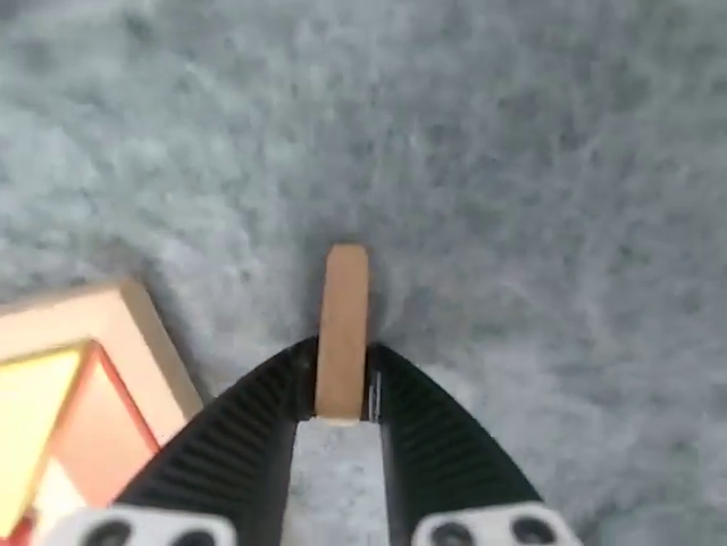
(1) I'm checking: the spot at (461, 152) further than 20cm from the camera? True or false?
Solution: false
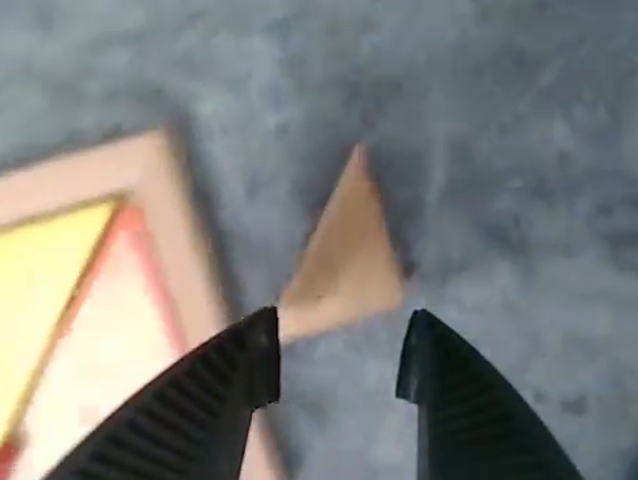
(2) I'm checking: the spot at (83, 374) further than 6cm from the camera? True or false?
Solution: true
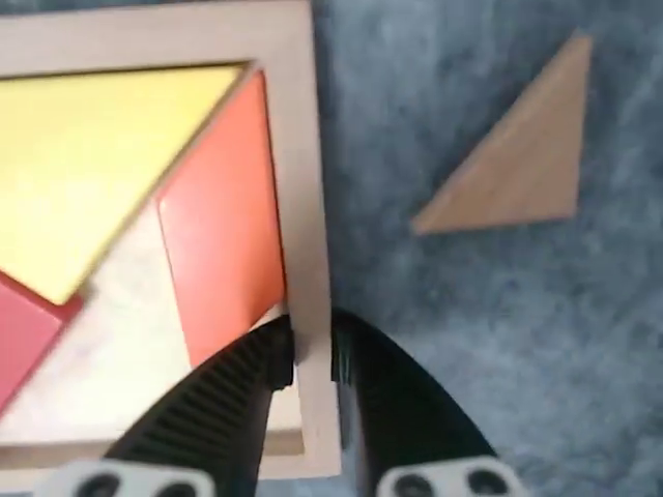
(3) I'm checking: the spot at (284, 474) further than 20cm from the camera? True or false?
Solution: false
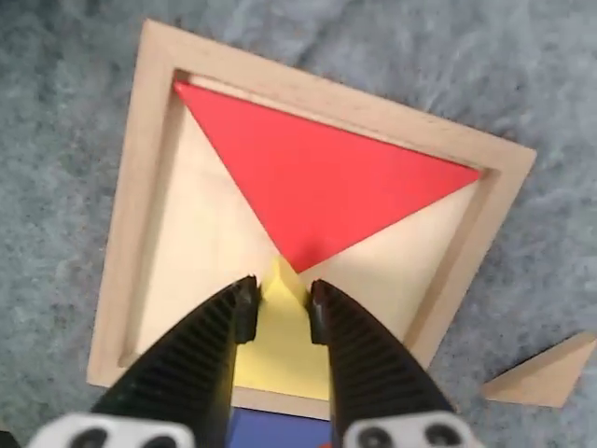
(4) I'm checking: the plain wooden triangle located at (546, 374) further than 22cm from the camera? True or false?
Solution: false
